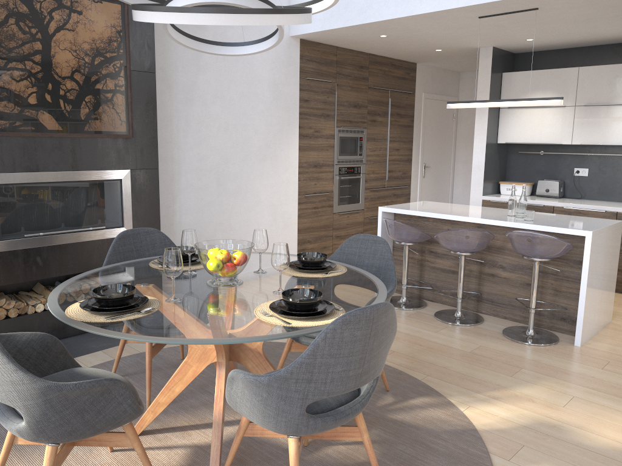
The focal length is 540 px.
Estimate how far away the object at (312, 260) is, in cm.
283.2
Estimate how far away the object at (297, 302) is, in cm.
211.5
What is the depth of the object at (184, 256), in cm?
293.5
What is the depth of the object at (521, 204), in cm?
433.8
